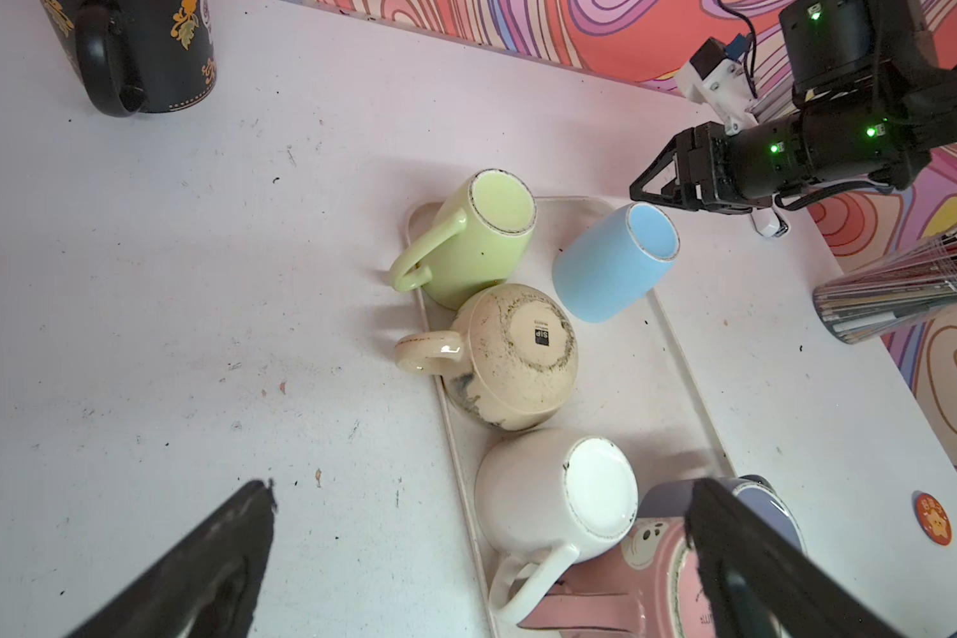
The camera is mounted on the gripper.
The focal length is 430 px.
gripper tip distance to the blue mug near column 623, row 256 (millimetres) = 306
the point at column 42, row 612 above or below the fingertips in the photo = below
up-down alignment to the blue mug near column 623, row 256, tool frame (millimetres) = down 72
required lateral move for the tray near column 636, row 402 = right
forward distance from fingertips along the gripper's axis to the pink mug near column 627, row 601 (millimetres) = 69
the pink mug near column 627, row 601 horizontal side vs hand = right
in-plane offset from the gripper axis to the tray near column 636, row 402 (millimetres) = right 155 / down 210
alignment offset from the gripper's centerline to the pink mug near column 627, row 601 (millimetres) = right 82 / down 172
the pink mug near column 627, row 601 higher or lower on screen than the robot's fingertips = lower
